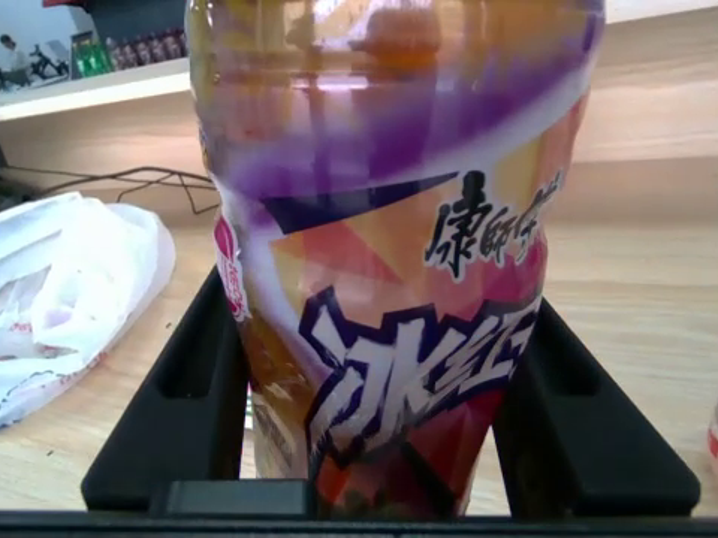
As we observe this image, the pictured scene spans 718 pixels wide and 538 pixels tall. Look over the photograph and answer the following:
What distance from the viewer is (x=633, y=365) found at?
0.313 meters

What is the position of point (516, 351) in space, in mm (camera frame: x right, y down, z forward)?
(26, 14, 84)

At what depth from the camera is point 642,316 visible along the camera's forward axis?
1.133 ft

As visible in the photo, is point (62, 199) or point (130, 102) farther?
point (130, 102)

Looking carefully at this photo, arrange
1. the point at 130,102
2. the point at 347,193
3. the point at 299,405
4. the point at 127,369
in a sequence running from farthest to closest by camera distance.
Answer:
the point at 130,102, the point at 127,369, the point at 299,405, the point at 347,193

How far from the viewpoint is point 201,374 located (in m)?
0.086

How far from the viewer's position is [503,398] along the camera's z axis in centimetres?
9.2

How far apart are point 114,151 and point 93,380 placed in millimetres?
479

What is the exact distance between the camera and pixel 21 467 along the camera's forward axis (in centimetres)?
32.5

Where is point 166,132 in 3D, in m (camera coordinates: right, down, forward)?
(-0.279, -0.198, 0.688)

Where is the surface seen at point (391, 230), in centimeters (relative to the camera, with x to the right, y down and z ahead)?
(0.4, -0.5, 6.3)

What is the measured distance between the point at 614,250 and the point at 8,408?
1.601ft

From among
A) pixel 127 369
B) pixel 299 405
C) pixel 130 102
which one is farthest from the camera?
pixel 130 102

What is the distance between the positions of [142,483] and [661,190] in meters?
0.514

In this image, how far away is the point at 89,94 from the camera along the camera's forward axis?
22.08 inches

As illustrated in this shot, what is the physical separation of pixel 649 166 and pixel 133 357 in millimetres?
520

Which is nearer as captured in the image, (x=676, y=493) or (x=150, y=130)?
(x=676, y=493)

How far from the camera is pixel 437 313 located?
7.0 centimetres

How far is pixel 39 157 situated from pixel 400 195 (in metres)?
0.937

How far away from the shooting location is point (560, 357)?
9.0cm

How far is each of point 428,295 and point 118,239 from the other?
0.450 m

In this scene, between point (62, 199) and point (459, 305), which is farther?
point (62, 199)

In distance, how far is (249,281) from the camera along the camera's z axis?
74 mm
